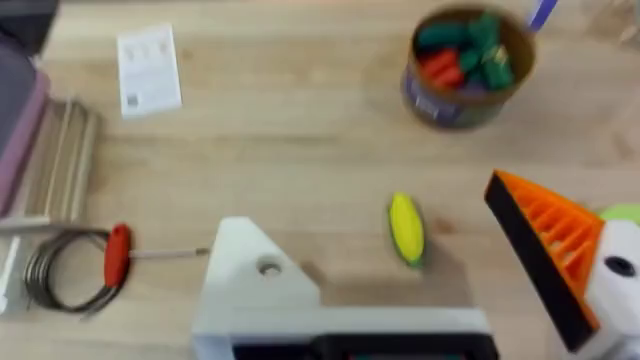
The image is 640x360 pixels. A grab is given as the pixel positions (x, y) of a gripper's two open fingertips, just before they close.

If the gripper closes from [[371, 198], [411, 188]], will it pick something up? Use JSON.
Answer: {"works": false, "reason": "slips"}

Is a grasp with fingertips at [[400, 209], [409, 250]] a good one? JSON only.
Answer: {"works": false, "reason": "too_narrow"}

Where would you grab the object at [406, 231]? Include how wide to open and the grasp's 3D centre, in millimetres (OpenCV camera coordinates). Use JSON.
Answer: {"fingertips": [[383, 231], [427, 227]], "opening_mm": 54, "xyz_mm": [108, 56, 448]}

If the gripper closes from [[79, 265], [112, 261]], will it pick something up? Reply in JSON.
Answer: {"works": false, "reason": "finger_hits_object"}

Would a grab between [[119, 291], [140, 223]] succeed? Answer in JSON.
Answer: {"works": false, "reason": "slips"}

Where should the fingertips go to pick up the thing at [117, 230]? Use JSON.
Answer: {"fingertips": [[96, 258], [141, 256]]}

